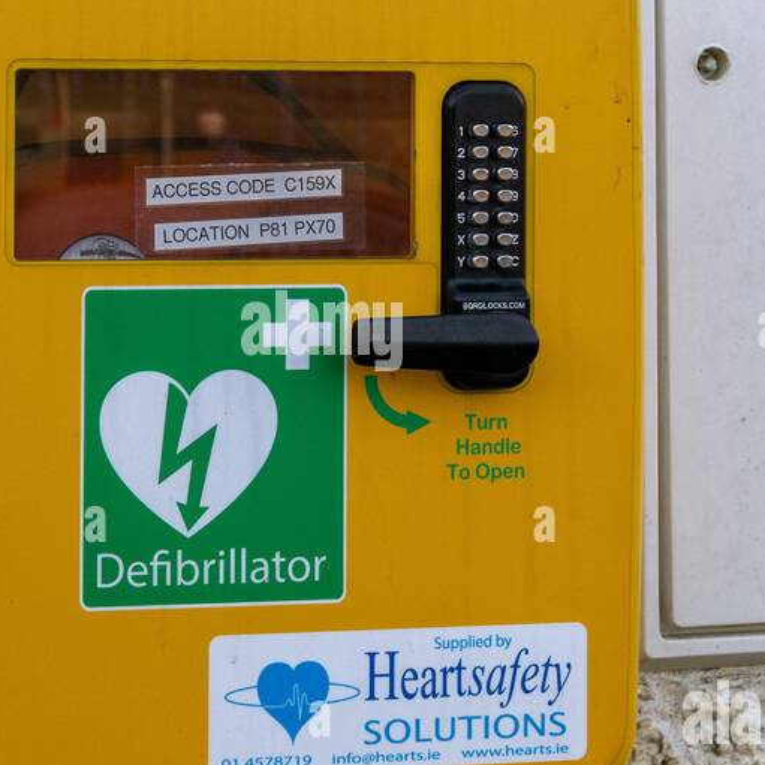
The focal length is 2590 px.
- How much jaw opening does the green defibrillator sign require, in inches?
- 4.3 in
- How much jaw opening does the keypad lock require, in inches?
- 1.4 in
- How long is the keypad lock, as best you can tell, in inches?
- 5.1 in
- How far does the camera sit from the green defibrillator sign, in inches?
- 43.1 in
